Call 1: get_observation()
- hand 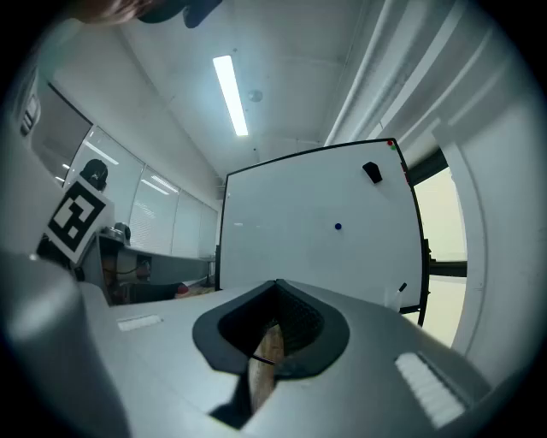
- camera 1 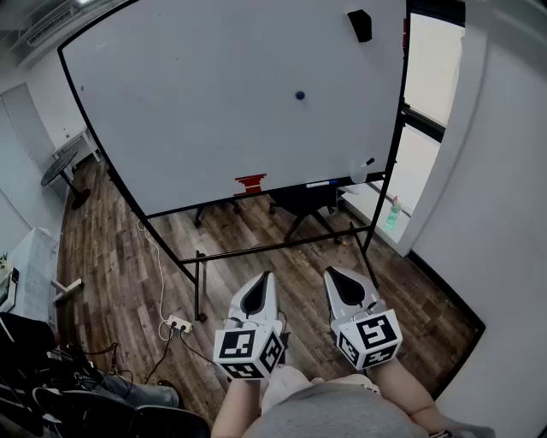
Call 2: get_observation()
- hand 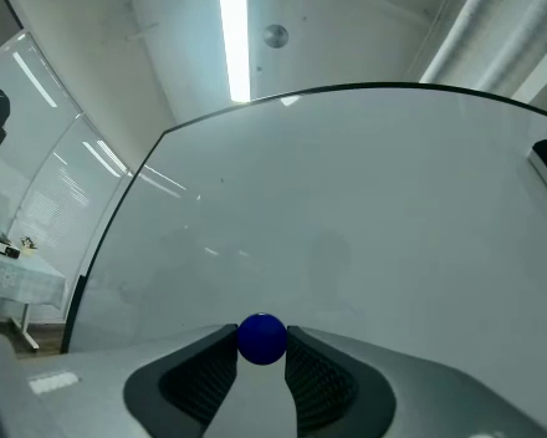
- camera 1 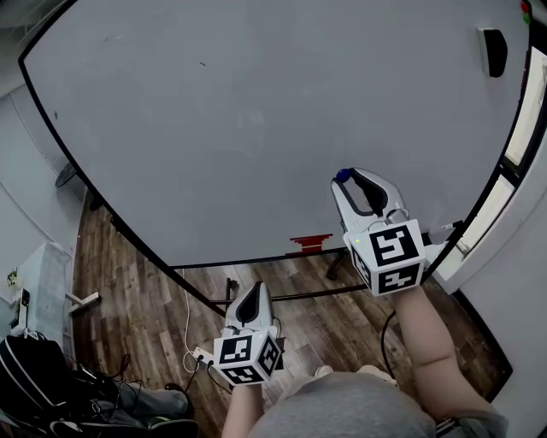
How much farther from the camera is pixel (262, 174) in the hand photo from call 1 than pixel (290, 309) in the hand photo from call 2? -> 0.65 m
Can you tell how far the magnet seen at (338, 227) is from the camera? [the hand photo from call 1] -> 0.58 m
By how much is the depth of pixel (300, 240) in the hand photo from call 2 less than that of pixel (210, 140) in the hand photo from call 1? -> 2.39 m
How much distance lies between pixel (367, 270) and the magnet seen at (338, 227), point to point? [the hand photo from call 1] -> 0.24 m
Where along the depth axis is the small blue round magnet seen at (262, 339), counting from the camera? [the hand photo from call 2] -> 0.10 m
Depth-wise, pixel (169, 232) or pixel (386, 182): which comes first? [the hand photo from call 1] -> pixel (386, 182)
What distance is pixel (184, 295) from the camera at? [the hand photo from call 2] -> 0.25 m
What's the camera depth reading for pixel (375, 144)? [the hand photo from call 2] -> 0.26 m
